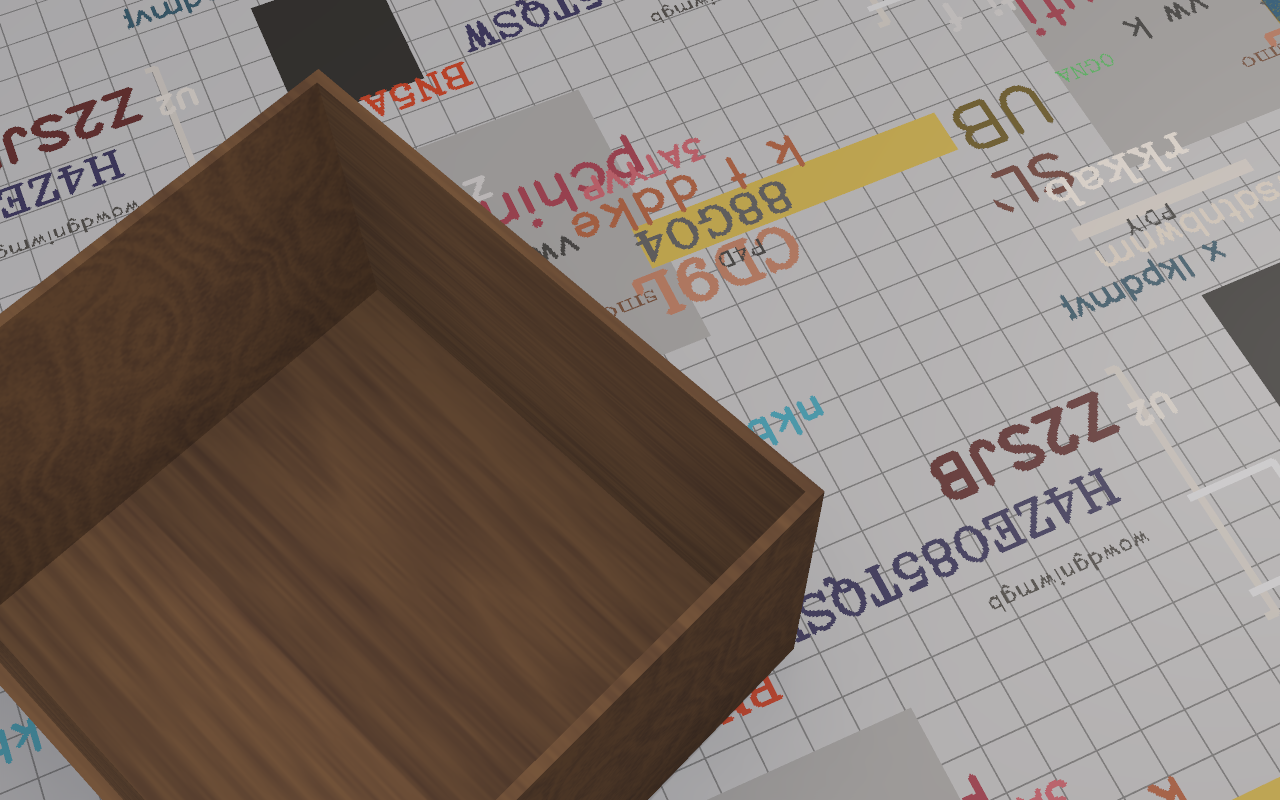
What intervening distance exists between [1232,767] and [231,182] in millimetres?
238

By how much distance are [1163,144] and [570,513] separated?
0.587 feet

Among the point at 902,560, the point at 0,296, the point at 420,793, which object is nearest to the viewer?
the point at 420,793

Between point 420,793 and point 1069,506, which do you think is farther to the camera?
point 1069,506

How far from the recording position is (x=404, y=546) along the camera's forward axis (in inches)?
14.94

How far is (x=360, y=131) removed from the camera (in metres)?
0.341

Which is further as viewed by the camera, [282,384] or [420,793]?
[282,384]

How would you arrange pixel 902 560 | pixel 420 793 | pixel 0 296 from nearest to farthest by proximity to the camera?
pixel 420 793 < pixel 902 560 < pixel 0 296

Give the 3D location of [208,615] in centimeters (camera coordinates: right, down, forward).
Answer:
(-9.4, 4.7, 37.3)

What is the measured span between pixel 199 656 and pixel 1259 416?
0.245 m

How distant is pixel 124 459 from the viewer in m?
0.375

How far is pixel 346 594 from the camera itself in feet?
1.228

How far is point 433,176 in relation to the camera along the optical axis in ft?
1.079

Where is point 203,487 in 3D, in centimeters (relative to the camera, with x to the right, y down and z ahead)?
(-9.9, 2.0, 38.7)

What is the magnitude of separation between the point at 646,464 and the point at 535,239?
91 mm

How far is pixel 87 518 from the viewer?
0.379 m

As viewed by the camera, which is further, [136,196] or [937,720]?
[136,196]

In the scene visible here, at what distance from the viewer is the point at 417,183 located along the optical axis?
1.105ft

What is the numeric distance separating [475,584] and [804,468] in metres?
0.079

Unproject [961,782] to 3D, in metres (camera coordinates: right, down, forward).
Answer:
(0.067, 0.080, 0.356)

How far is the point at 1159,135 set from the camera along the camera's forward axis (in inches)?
16.98

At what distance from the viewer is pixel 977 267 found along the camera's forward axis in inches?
16.30

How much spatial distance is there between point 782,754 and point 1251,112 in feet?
0.681
